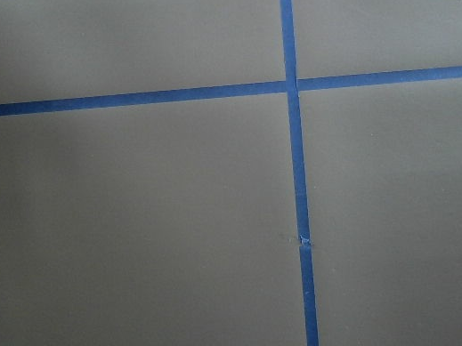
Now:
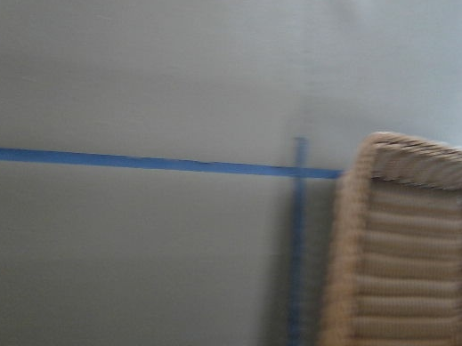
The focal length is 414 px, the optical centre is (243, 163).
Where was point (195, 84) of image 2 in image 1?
out of view
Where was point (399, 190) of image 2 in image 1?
out of view
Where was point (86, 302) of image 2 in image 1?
[457, 205]
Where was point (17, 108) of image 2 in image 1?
[380, 25]
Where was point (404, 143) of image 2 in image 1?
out of view
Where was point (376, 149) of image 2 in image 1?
out of view
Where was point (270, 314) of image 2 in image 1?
out of view
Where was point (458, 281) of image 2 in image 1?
out of view
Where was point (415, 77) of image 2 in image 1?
out of view
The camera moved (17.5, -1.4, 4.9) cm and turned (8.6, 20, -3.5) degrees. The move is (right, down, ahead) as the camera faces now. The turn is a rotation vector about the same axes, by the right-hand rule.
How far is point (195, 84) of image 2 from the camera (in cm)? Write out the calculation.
Same point in image 1: out of view, so can't triangulate
Estimated depth ≈ 38.8 cm
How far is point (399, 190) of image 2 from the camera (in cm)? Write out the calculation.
Same point in image 1: out of view, so can't triangulate
Estimated depth ≈ 43.8 cm
